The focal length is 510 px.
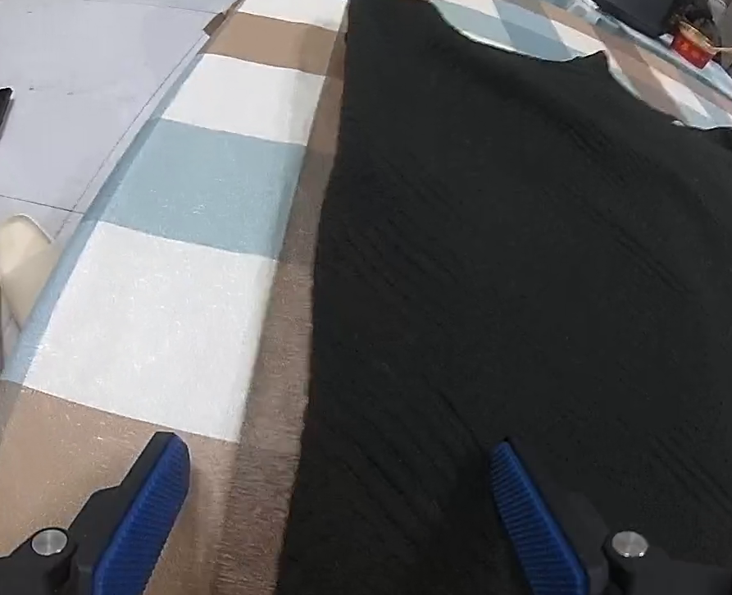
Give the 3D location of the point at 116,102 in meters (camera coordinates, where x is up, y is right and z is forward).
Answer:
(0.476, -0.592, 1.053)

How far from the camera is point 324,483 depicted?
0.439 ft

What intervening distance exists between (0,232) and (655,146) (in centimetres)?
94.0

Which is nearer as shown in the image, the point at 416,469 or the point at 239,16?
the point at 416,469

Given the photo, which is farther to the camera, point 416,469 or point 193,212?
point 193,212

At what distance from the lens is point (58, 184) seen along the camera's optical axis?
86.9cm

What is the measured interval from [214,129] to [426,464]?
0.188 m

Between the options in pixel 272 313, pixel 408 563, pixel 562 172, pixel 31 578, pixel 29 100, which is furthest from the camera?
pixel 29 100

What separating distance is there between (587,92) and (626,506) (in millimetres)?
291

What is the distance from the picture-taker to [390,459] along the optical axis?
0.140m

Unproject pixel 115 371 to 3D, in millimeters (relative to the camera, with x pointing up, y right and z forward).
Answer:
(-25, -85, 156)

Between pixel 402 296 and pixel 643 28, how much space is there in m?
1.340

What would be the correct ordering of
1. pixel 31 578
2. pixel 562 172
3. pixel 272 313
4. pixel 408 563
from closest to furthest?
pixel 31 578 < pixel 408 563 < pixel 272 313 < pixel 562 172

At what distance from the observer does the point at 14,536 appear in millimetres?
113

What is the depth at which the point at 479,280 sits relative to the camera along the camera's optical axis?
18.6 centimetres

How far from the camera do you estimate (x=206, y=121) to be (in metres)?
0.238

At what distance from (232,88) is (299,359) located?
0.170 metres

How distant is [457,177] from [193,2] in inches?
65.91

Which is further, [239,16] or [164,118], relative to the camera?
[239,16]

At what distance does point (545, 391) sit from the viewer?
0.556ft

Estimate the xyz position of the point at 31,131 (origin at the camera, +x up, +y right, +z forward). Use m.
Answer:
(0.393, -0.763, 0.939)

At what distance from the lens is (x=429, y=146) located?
0.222m

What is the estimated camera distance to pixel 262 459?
152 mm
